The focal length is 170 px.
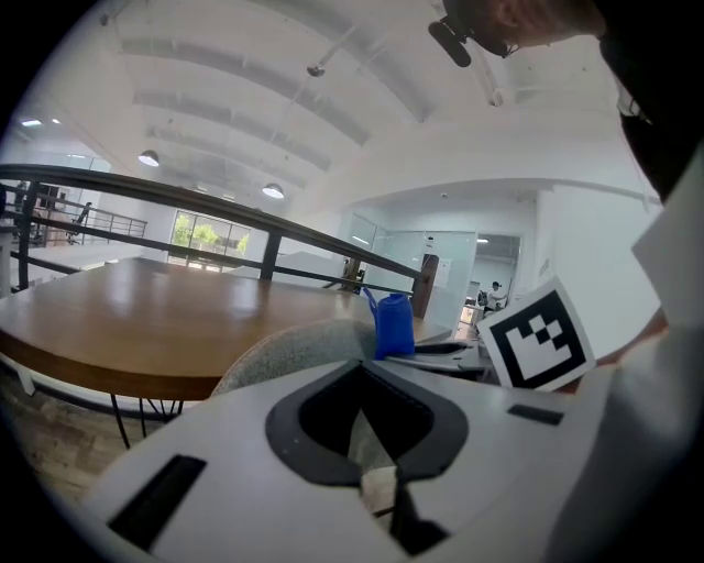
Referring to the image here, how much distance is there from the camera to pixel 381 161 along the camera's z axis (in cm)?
262.1

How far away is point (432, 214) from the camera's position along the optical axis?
376.9 cm

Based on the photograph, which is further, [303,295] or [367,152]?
[367,152]

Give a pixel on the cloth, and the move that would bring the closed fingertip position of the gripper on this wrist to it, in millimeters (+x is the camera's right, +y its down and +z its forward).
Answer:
(393, 324), offset (36, -1, 75)

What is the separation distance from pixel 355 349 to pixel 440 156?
2.586m

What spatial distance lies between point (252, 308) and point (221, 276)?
33.4cm

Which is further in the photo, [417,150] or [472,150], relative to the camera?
[417,150]

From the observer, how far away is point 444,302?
10.939ft

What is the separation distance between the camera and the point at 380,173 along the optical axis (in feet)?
8.514

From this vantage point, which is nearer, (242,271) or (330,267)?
(242,271)

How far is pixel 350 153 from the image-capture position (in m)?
3.471

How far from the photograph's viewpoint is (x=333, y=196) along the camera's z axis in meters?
3.637

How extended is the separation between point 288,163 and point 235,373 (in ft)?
17.798

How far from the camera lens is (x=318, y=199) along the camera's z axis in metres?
4.245

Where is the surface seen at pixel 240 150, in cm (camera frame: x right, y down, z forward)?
(-310.1, -352.1, 328.8)

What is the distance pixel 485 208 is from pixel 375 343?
4108 mm

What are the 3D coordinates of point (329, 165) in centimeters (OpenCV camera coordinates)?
(-70.9, -318.8, 407.4)

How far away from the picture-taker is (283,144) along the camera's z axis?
325.1cm
